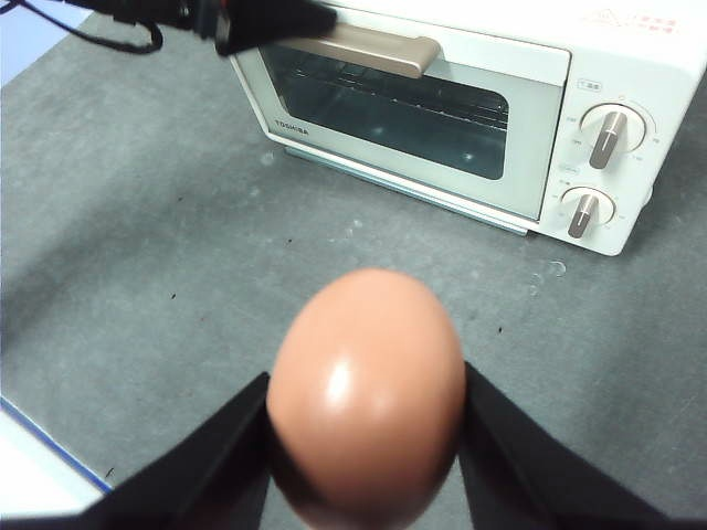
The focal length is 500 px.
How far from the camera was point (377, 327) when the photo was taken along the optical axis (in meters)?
0.097

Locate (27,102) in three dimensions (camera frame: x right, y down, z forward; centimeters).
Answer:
(-46.7, -22.5, 69.5)

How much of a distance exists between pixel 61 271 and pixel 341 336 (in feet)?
1.710

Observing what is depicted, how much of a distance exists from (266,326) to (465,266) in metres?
0.184

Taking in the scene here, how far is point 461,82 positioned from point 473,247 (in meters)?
0.158

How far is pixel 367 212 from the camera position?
491 millimetres

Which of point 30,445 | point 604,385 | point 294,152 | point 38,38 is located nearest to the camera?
point 604,385

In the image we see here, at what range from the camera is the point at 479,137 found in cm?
37.1

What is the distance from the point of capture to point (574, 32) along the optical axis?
0.275m

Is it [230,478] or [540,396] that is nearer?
[230,478]

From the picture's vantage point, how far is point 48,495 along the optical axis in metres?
0.391

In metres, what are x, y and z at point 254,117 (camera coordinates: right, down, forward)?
(-0.129, -0.174, 0.596)

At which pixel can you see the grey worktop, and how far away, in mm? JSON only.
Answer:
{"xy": [165, 254], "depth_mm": 506}

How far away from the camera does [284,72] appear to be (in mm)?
466

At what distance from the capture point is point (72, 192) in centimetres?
57.8

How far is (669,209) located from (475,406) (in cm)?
42.3

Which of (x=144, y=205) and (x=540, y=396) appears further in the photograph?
(x=144, y=205)

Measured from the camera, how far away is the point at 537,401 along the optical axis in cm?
36.9
